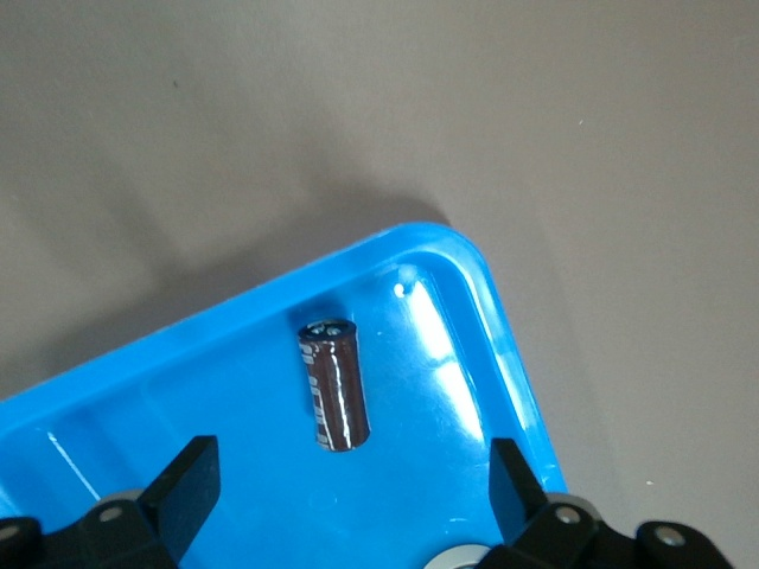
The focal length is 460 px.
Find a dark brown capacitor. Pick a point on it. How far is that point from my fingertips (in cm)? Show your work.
Where the fingertips would meet: at (354, 463), depth ~ 16.4 cm
Dark brown capacitor: at (332, 385), depth ~ 22.1 cm
Ahead = object depth - fingertip depth = 22.1 - 16.4 = 5.7 cm
Right of the fingertips ~ -1.4 cm
Down from the fingertips ~ -1.6 cm
Straight-line distance = sqrt(ahead**2 + right**2 + down**2) = sqrt(5.7**2 + (-1.4)**2 + (-1.6)**2) = 6.1 cm
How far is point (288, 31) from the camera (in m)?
0.204
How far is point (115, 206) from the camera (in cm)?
21.4
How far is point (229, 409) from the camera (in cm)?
24.6
